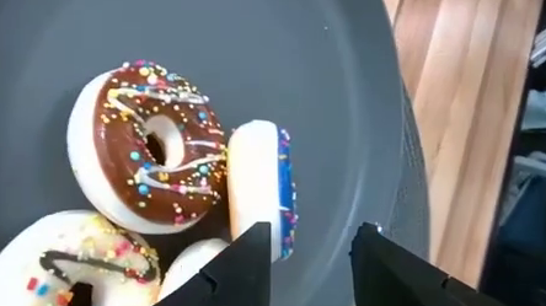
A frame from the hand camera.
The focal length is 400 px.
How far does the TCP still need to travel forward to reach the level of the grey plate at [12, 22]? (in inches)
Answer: Approx. 0.6 in.
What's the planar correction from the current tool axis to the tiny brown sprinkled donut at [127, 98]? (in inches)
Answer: Left 2.0 in; up 1.5 in.
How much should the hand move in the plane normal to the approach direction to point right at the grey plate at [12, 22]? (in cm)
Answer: Left 8.2 cm; up 5.8 cm.
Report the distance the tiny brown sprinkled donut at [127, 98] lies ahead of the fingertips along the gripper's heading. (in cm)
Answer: Approx. 0.9 cm.
